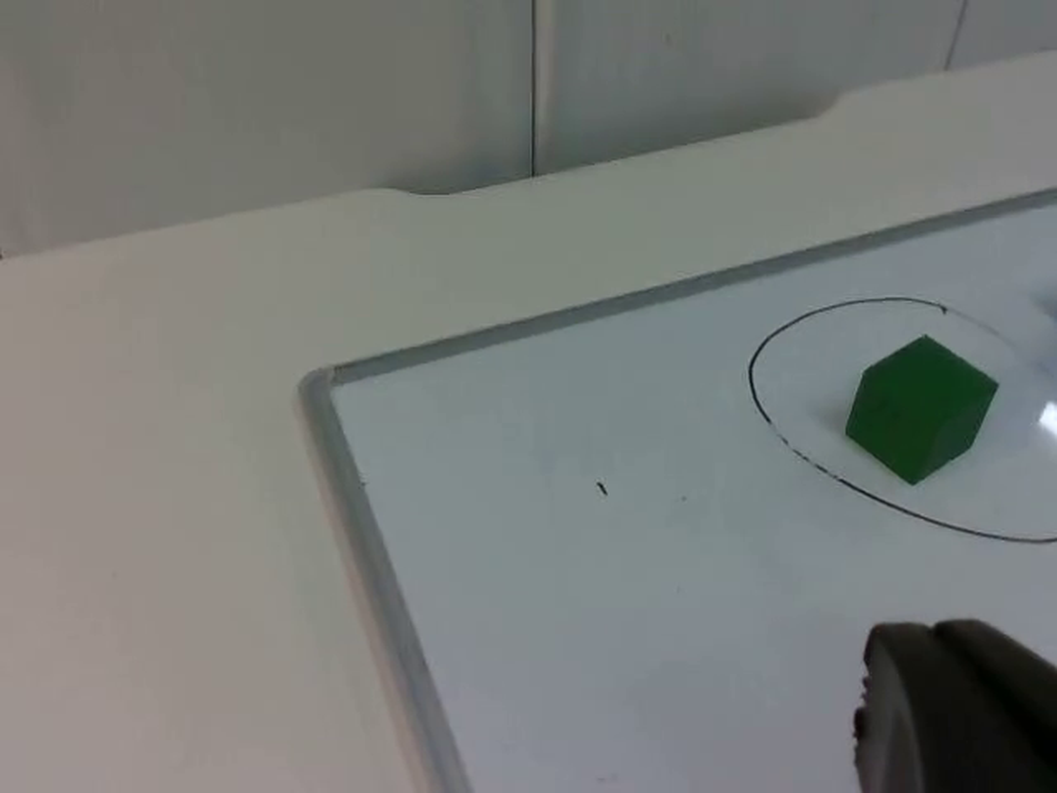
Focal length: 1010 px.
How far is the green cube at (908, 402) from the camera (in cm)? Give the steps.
Real span ≈ 7.3 cm
Opposite edges: (864, 373), (972, 445)
Span in pixels = √((972 - 864)² + (445 - 373)²) = 130 px
Distance from the camera = focal length · real span / span in pixels = 1010 · 7.3 / 130 = 56.7 cm
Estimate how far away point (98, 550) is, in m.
0.517
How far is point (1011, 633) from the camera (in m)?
0.483
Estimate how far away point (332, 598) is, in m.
0.496
